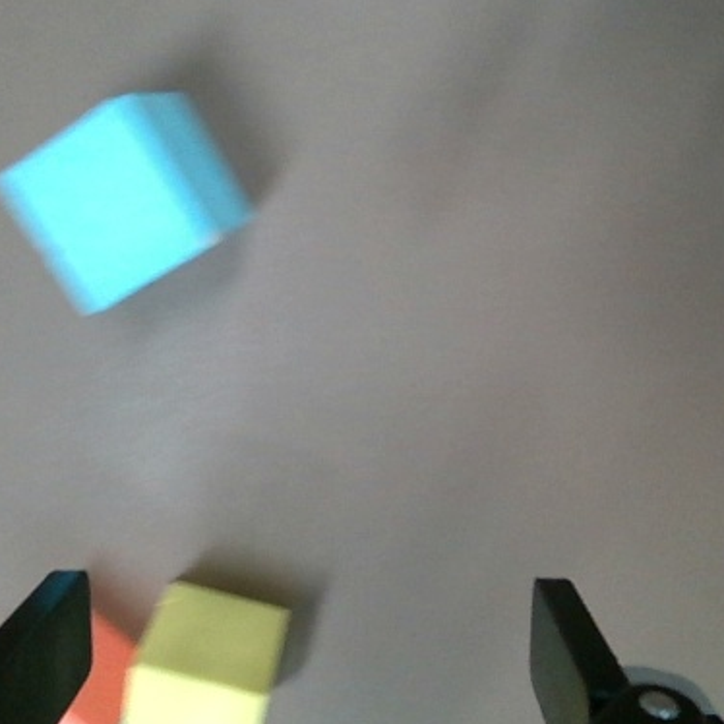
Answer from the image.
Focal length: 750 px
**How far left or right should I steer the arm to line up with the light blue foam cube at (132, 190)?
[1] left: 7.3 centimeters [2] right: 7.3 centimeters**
1

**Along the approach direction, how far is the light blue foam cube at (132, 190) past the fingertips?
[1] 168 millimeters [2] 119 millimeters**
2

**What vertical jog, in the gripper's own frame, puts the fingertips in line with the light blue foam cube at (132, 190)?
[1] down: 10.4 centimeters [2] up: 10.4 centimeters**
2

